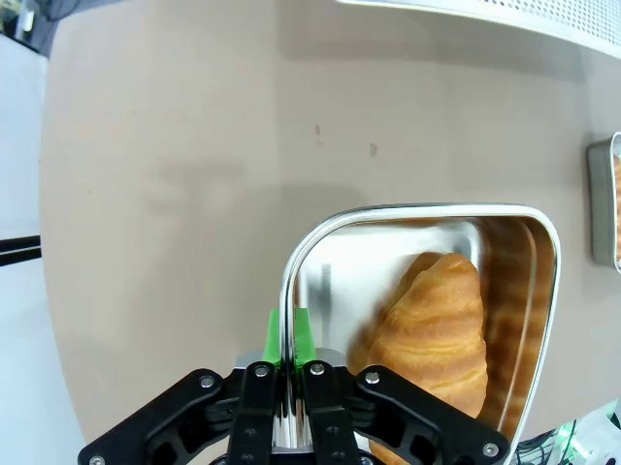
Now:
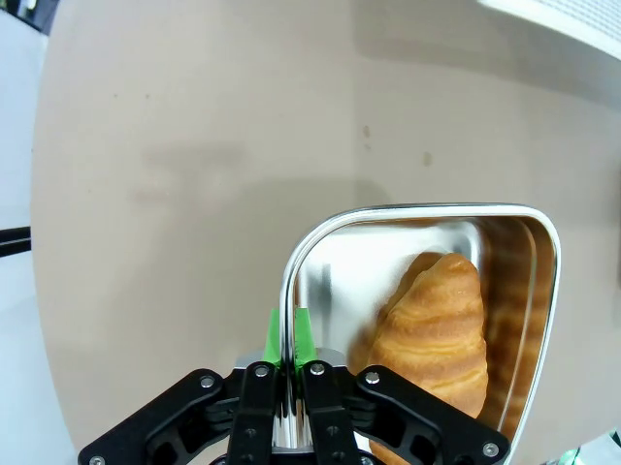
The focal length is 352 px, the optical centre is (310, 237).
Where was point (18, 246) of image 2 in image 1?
[27, 254]
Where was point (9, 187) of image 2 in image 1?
[16, 200]
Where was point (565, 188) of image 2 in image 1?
[516, 169]
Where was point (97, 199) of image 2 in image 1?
[96, 199]
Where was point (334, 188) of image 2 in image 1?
[292, 179]
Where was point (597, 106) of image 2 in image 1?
[549, 89]
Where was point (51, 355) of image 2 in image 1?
[58, 338]
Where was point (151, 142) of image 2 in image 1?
[139, 150]
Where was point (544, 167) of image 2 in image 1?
[493, 150]
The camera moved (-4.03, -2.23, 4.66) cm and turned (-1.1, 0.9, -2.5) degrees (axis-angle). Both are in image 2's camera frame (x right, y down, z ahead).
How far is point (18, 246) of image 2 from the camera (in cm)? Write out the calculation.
Same point in image 1: (27, 254)
Lens distortion: too large to triangulate
Estimated depth ≈ 51.3 cm
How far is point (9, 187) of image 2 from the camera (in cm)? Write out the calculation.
Same point in image 1: (16, 200)
Lens distortion: too large to triangulate
Estimated depth ≈ 67.3 cm
